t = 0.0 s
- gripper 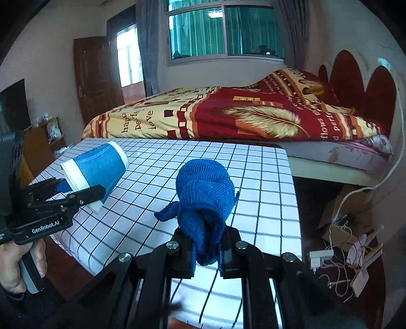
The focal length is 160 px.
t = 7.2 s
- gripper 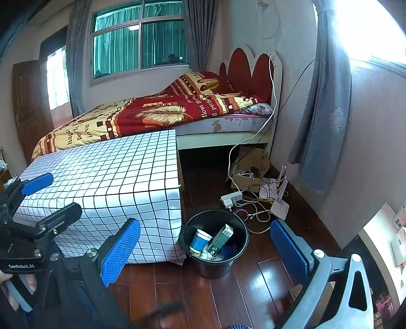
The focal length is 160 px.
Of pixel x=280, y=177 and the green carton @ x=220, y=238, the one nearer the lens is the green carton @ x=220, y=238.
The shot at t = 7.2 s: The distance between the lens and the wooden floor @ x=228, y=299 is 50 cm.
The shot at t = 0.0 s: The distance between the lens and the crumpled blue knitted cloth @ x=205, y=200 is 7 cm.
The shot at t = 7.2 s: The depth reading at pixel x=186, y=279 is 58 cm.
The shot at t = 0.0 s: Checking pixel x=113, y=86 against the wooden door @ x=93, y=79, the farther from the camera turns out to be pixel x=113, y=86.
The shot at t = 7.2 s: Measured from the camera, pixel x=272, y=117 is 100 cm away.
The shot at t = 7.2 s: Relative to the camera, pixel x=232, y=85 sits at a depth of 155 cm.
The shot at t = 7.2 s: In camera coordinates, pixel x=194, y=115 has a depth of 89 cm.
